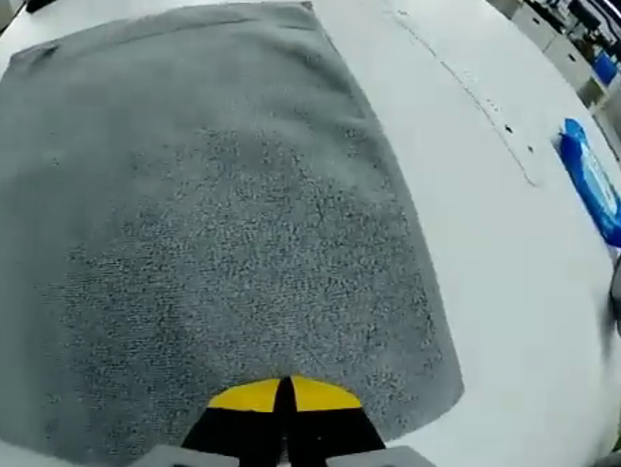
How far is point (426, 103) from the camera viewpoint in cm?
20.6

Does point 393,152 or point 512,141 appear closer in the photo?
point 393,152

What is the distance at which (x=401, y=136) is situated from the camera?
183 millimetres

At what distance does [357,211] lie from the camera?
0.153 meters

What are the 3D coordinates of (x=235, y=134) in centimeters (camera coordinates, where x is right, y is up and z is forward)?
(-4.2, 5.7, 15.6)

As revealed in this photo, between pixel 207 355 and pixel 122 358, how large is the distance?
4.2 cm

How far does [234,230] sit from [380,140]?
0.358ft

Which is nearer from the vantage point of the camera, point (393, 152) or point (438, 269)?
point (438, 269)

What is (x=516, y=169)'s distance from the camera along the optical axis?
0.686 ft

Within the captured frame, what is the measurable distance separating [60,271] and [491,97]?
0.396m

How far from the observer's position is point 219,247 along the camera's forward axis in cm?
13.1

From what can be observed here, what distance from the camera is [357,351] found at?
0.418 ft

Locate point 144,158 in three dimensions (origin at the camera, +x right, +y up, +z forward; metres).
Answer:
(-0.092, 0.044, 0.139)

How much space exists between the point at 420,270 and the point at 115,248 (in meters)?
0.159

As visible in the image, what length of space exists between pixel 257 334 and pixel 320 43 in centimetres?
22.9

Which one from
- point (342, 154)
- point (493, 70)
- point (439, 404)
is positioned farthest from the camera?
point (493, 70)

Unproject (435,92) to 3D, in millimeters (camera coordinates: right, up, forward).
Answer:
(113, 124, 217)

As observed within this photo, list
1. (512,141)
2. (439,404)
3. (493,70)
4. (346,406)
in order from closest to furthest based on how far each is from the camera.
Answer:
(346,406)
(439,404)
(512,141)
(493,70)

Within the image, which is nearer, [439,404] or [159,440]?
[159,440]

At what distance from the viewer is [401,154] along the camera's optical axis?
17.7 centimetres

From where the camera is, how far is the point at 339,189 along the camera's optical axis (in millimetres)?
156

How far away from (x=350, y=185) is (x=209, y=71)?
128 mm

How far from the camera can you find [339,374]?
12.2 centimetres
